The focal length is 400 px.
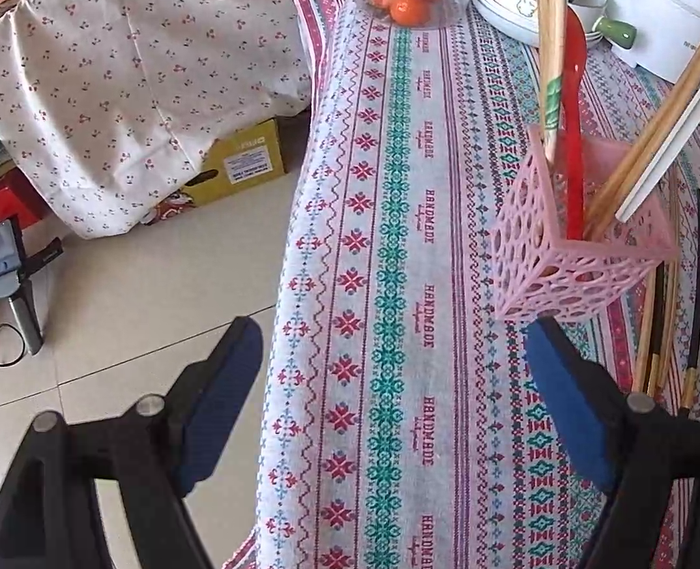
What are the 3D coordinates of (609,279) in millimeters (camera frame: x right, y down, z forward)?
(133, 2, 177)

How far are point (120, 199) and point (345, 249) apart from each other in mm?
401

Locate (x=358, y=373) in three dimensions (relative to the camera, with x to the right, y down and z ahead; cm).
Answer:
(0.4, 5.1, 22.6)

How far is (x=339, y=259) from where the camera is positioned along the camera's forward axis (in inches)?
10.07

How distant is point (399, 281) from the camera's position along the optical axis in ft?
0.815

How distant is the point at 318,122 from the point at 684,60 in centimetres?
43.1

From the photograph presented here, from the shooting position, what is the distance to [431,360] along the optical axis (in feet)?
0.751

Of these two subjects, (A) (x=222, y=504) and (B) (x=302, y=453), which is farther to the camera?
(A) (x=222, y=504)

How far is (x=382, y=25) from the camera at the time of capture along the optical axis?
0.356 m

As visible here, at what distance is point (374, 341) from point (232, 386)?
144 millimetres

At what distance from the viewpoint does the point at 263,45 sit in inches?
19.32

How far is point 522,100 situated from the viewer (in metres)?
0.314

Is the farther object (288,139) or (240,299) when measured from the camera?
(288,139)

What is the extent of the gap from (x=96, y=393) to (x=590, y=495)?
624 millimetres

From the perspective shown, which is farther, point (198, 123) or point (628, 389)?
point (198, 123)

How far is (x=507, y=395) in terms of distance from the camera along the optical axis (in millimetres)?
219

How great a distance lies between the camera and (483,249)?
260 millimetres

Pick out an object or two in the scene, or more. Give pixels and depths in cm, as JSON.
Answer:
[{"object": "pink lattice holder", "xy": [574, 245], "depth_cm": 14.8}, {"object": "patterned tablecloth", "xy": [398, 264], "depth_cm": 25.3}, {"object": "red spoon", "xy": [574, 133], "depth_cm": 16.1}, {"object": "white spoon", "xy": [691, 121], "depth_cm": 12.7}]
